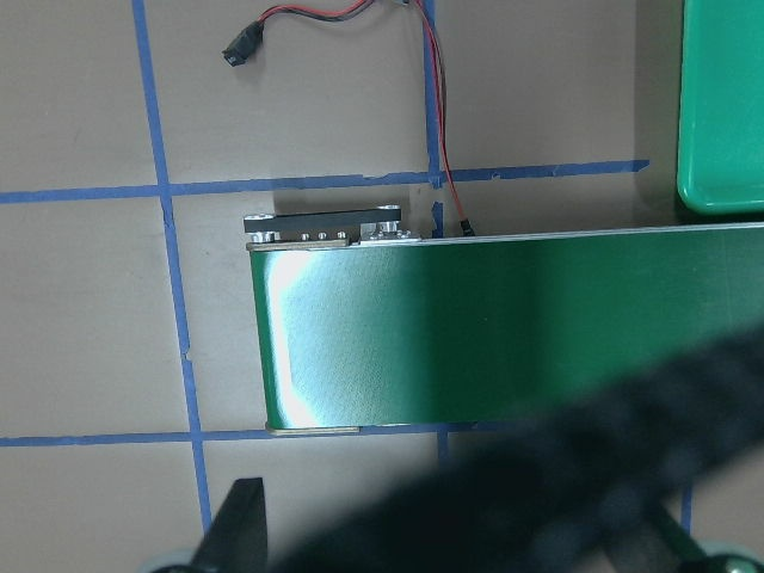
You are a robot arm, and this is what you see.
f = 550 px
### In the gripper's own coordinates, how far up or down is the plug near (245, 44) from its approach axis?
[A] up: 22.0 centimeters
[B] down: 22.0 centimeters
[A]

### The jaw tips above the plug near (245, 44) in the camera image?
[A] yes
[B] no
[B]

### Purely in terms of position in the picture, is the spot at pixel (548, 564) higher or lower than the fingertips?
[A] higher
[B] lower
[B]

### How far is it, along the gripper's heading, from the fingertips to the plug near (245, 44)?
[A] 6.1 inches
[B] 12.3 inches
[B]

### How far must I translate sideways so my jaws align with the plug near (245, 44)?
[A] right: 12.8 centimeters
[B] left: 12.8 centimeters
[B]

